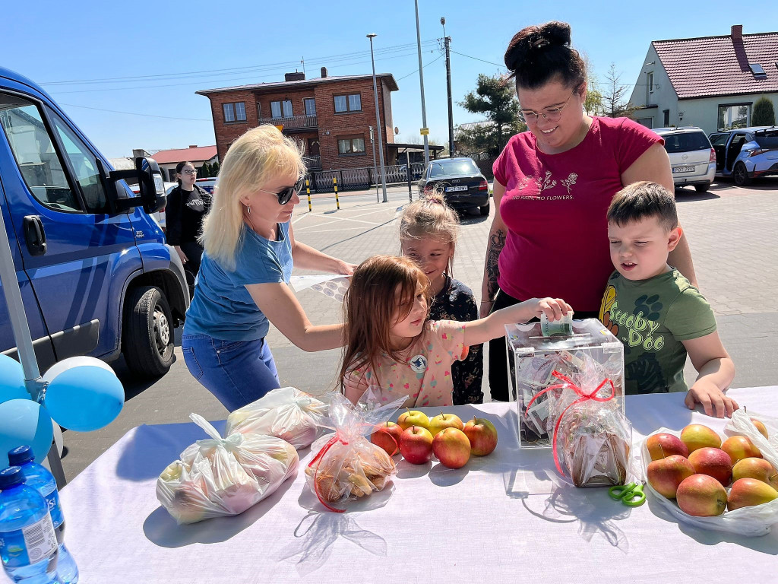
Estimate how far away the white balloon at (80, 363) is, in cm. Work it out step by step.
Endpoints: (42, 377), (111, 368)
Real size ≈ 22.6 cm
Size in the image = sqrt((111 - 42)^2 + (377 - 368)^2) = 70 px
Focal length ≈ 520 px
Distance from the camera = focal length * real size / size in the image = 520 * 22.6 / 70 = 167.9 cm
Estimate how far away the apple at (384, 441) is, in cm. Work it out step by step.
Endpoints: (390, 421), (390, 456)
Real size ≈ 10.7 cm
Size in the image = 456 - 421 = 35 px
Distance from the camera = focal length * real size / size in the image = 520 * 10.7 / 35 = 159.0 cm
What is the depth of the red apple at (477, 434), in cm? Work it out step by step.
Endpoints: (479, 418), (479, 456)
Real size ≈ 11.7 cm
Size in the image = 456 - 418 = 38 px
Distance from the camera = focal length * real size / size in the image = 520 * 11.7 / 38 = 160.1 cm
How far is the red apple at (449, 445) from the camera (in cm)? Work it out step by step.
Endpoints: (451, 427), (451, 469)
Real size ≈ 12.2 cm
Size in the image = 469 - 427 = 42 px
Distance from the camera = focal length * real size / size in the image = 520 * 12.2 / 42 = 151.0 cm
